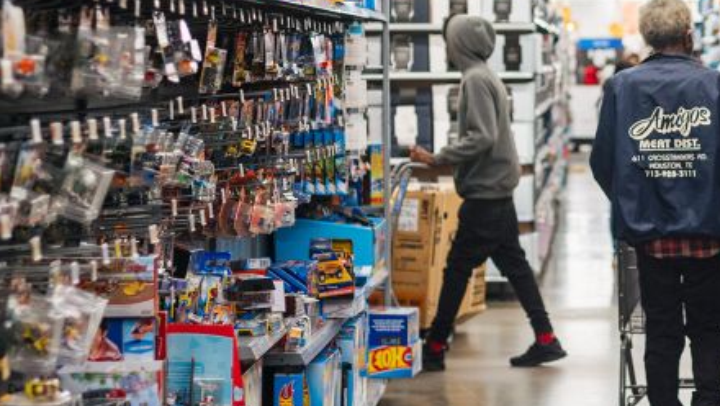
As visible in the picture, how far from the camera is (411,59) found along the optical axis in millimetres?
10392

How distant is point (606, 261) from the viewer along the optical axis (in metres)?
13.4

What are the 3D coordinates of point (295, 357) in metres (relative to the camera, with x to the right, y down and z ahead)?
(-0.20, 0.49, 5.00)

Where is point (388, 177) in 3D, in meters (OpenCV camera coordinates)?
(0.13, -0.12, 7.27)

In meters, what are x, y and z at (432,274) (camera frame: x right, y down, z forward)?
(0.42, 0.41, 8.96)

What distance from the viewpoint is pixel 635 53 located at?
17292 mm

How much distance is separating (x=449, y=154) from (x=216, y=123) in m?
3.42

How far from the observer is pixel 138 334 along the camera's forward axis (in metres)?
3.57

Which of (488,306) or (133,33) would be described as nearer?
(133,33)

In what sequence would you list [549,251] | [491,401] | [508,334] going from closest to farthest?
[491,401], [508,334], [549,251]

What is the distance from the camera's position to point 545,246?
12.6 metres

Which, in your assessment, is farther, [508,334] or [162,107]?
[508,334]

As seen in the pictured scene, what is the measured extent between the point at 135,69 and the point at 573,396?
4.56 metres

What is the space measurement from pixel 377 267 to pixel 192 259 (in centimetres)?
230

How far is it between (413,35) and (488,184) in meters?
2.64

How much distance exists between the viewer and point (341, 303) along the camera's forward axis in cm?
594

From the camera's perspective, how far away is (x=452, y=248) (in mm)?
8143

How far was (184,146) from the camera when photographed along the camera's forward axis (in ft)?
13.5

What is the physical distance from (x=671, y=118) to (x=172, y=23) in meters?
2.26

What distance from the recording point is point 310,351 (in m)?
5.17

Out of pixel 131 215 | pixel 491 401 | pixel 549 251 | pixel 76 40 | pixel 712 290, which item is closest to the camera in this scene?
pixel 76 40

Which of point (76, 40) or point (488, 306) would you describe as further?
point (488, 306)

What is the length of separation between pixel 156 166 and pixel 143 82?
383 millimetres
